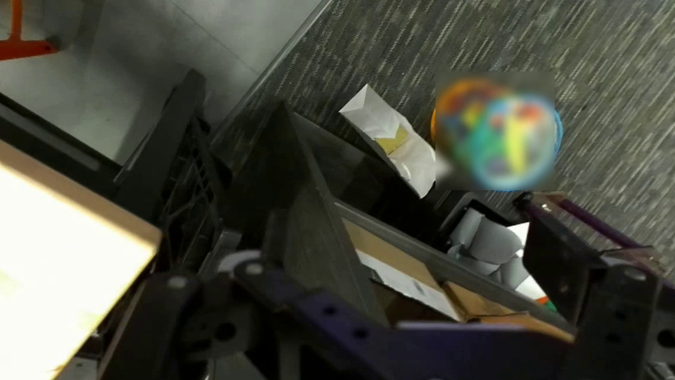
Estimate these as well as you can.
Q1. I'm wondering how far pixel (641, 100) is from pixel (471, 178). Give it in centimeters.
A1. 94.4 centimeters

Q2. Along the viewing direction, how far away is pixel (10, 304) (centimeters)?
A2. 44.2 centimeters

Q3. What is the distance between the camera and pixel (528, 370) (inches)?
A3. 3.3 inches

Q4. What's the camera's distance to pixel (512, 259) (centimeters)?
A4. 105.8 centimeters

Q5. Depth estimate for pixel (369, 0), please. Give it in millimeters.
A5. 1391 millimeters

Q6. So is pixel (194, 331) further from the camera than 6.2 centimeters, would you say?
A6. yes

